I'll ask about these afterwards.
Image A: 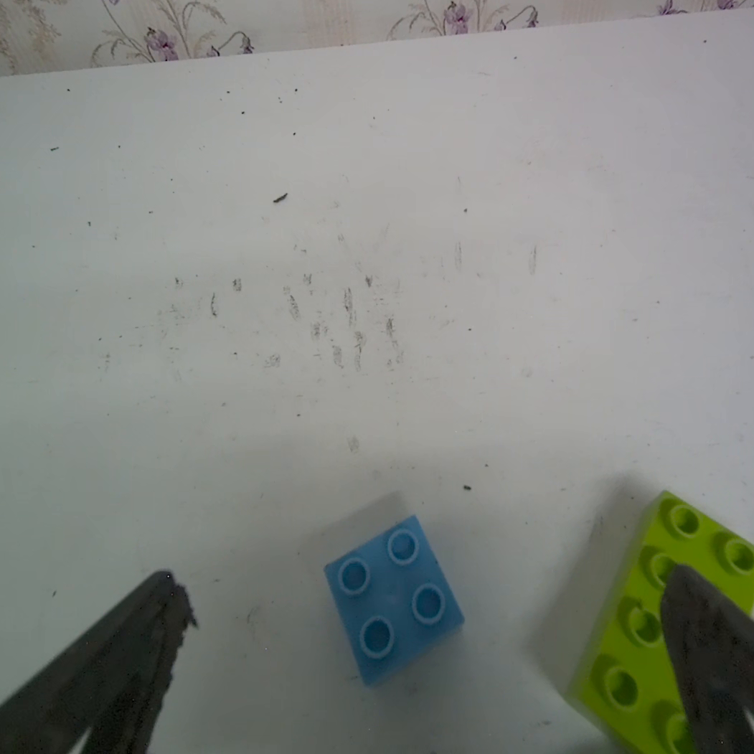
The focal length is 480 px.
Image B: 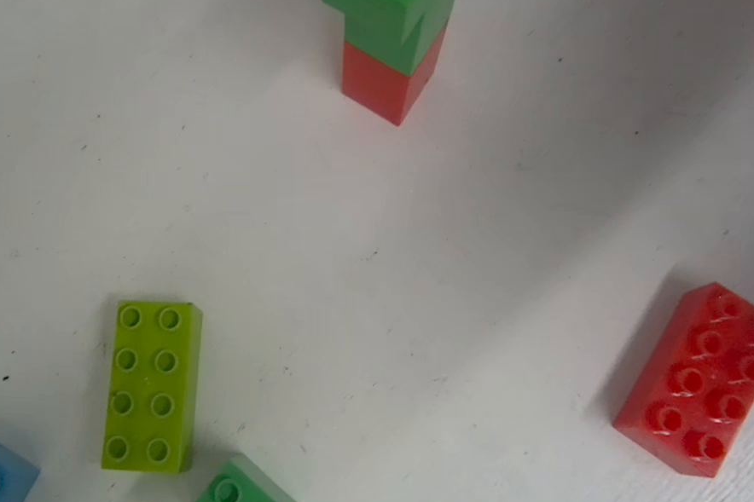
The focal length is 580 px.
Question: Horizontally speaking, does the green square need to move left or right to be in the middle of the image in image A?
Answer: left

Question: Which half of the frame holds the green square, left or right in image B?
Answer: left

